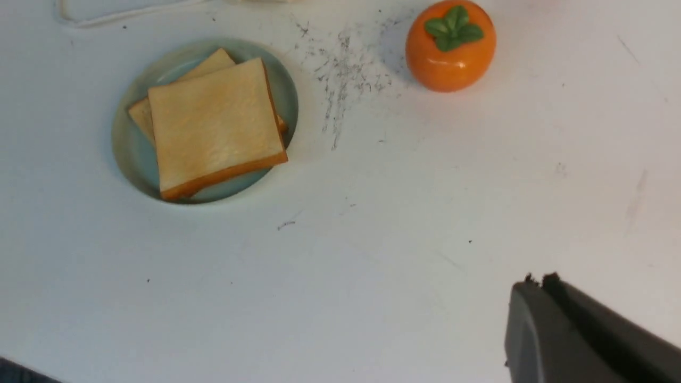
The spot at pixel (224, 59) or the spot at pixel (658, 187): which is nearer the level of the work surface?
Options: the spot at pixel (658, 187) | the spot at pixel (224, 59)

the spot at pixel (658, 187)

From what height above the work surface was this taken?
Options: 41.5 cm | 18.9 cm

41.5 cm

